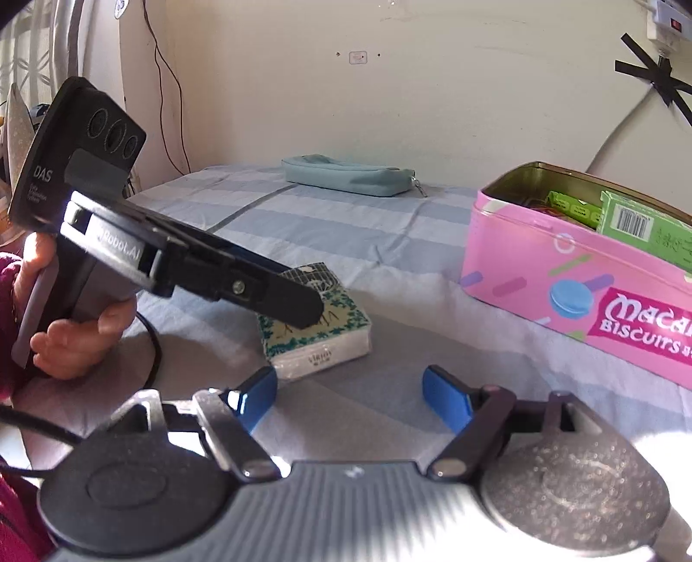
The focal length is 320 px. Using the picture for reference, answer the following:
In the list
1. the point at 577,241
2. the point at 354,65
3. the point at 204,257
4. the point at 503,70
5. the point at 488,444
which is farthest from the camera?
the point at 354,65

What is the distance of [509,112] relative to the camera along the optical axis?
36.7cm

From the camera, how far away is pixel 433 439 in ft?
0.41

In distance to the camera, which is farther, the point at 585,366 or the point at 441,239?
the point at 441,239

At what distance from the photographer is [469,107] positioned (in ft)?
1.29

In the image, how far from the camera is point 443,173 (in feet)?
1.55

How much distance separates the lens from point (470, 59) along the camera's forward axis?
1.140ft

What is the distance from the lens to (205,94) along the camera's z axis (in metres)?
0.58

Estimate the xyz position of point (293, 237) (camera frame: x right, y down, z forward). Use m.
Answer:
(-0.060, -0.060, 0.305)

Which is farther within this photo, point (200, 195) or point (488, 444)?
point (200, 195)

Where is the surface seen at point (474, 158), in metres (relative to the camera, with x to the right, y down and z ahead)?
(0.182, -0.214, 0.434)

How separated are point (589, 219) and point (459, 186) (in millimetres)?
211

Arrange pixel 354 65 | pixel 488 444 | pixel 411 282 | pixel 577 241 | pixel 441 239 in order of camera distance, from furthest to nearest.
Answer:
pixel 354 65
pixel 441 239
pixel 411 282
pixel 577 241
pixel 488 444

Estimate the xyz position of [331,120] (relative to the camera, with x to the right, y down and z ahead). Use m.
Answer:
(-0.042, -0.316, 0.508)

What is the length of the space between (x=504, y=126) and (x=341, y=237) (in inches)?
12.27

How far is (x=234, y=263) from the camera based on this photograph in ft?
0.39

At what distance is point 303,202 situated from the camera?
394 mm

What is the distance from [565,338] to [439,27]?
0.46 metres

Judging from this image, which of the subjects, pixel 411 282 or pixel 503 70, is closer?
pixel 411 282

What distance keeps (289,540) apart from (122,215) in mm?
128

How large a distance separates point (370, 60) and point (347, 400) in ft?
1.66

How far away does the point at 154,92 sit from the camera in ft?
1.92

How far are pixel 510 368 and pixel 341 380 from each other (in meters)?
0.09
